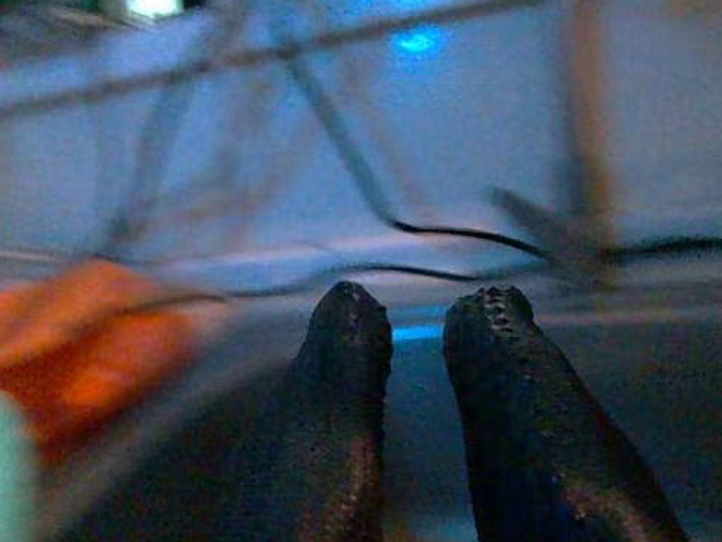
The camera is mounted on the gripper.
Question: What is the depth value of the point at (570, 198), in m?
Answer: approximately 0.409m

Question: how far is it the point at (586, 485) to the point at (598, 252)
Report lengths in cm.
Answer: approximately 36.9cm

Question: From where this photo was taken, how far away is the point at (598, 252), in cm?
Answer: approximately 39.7cm

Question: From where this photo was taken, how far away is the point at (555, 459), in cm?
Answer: approximately 6.0cm

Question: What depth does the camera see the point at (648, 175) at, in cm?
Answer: approximately 42.4cm

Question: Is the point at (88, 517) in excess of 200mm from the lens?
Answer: yes

